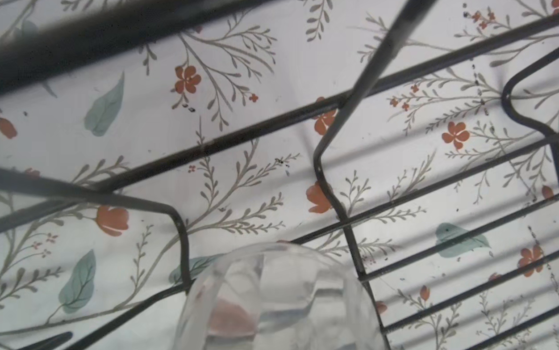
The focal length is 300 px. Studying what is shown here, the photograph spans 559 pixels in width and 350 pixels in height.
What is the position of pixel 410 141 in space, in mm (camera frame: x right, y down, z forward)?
(70, -16, 165)

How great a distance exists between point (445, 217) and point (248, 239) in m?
0.109

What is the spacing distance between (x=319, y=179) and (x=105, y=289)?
0.395 feet

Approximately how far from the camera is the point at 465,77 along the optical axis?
16.8 cm

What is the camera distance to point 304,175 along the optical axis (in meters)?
0.159

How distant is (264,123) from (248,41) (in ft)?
0.130

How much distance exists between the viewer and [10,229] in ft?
0.476

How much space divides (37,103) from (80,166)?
3.5cm

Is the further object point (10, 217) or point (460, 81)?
point (460, 81)

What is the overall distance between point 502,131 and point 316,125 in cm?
10.5

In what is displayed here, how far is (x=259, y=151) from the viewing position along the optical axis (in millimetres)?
157

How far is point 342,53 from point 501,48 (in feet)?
0.291

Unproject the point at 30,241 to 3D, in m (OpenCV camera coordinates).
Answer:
(-0.123, 0.031, 0.146)

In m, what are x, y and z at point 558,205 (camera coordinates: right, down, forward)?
(0.159, 0.017, 0.172)

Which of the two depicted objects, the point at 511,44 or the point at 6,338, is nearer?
the point at 6,338

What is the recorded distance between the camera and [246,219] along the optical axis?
0.510 ft

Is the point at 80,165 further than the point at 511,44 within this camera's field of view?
No

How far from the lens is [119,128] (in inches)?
5.96

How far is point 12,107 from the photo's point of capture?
14.7cm

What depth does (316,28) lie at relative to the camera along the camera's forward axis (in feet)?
0.531

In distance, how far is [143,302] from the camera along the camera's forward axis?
0.149m
